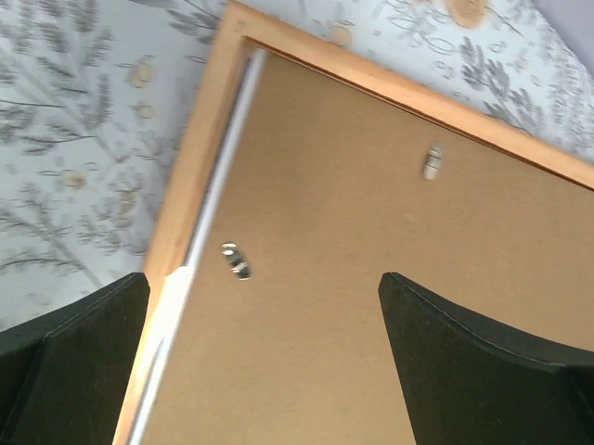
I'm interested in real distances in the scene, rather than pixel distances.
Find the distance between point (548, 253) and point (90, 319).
321 millimeters.
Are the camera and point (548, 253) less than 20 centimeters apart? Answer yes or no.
No.
